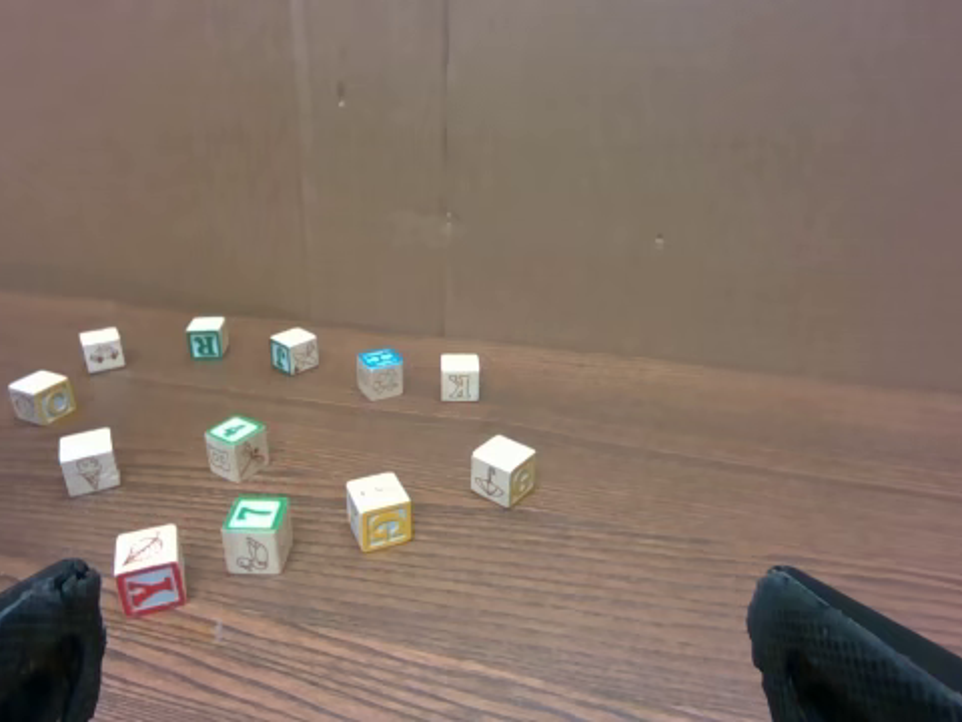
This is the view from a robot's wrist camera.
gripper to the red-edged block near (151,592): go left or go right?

left

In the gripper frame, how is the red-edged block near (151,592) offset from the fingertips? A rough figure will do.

left 15 cm, down 17 cm, forward 17 cm

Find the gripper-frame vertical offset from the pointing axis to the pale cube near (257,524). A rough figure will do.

down 15 cm

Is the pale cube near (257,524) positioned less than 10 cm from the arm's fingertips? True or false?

false

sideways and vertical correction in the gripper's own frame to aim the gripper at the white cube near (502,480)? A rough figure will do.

right 4 cm, down 16 cm

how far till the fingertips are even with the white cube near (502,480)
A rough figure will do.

26 cm

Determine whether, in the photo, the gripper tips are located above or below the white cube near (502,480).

below

